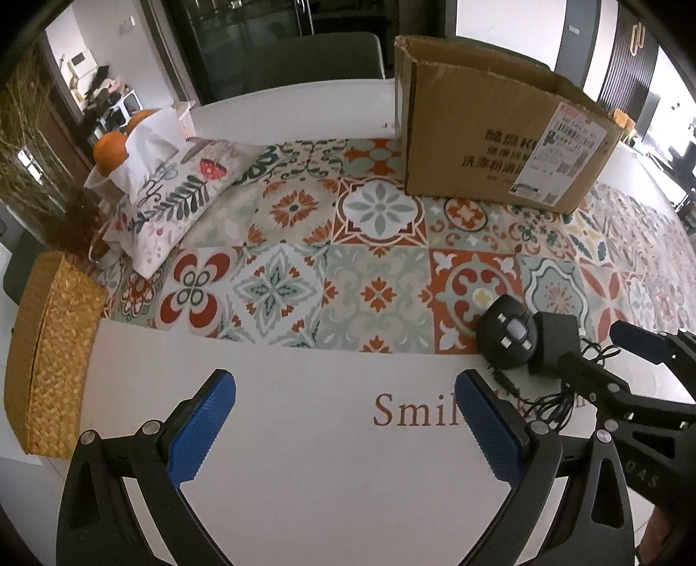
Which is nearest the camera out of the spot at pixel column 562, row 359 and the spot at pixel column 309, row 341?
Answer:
The spot at pixel column 562, row 359
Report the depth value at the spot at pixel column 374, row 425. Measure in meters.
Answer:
0.180 metres
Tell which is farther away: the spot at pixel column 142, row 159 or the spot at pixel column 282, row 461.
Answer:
The spot at pixel column 142, row 159
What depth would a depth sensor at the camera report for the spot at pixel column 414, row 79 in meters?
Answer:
0.151 metres
